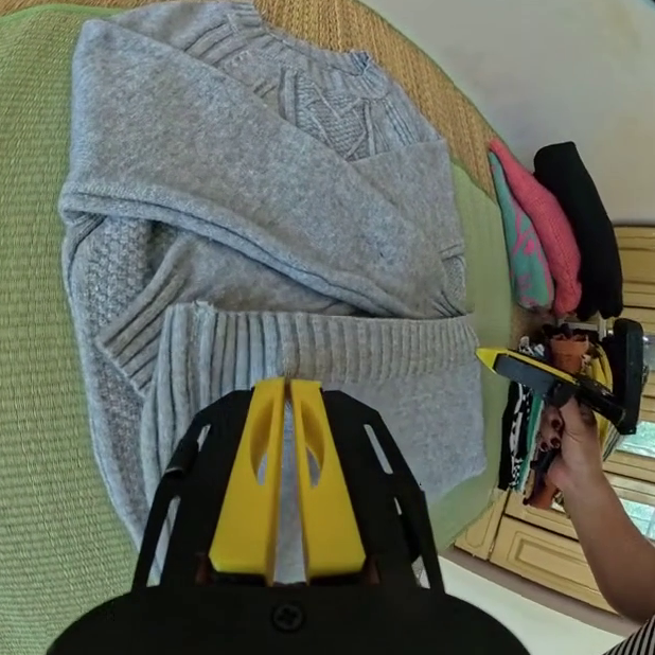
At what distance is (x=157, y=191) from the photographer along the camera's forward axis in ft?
0.486

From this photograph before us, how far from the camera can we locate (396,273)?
29.0cm

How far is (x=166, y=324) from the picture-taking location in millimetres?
157

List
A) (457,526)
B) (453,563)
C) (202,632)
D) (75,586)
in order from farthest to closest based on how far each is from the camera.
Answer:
(453,563)
(457,526)
(75,586)
(202,632)

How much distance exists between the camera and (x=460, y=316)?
0.383 meters

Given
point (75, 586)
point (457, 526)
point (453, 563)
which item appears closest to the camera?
point (75, 586)

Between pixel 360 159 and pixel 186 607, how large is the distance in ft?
1.156

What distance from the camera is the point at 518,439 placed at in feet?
2.014

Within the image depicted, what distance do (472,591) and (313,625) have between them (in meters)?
1.986

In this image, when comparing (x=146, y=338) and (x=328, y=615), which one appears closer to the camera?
(x=328, y=615)

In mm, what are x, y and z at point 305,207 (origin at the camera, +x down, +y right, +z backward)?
(-97, -15, -232)

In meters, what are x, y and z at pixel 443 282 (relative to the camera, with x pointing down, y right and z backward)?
(-0.061, 0.147, -0.369)

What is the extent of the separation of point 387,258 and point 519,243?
0.500 metres

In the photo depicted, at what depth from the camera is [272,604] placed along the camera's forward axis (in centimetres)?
3.8

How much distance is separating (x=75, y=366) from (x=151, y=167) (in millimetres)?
131

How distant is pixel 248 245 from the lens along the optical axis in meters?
0.194

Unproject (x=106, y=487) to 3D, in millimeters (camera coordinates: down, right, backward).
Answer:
(97, -143, -138)

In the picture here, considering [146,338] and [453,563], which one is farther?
[453,563]

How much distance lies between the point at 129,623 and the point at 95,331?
15.6cm

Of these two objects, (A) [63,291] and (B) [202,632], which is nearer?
(B) [202,632]

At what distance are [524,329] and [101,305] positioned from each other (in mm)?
867

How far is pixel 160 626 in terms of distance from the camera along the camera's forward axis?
0.029m

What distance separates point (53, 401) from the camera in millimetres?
128
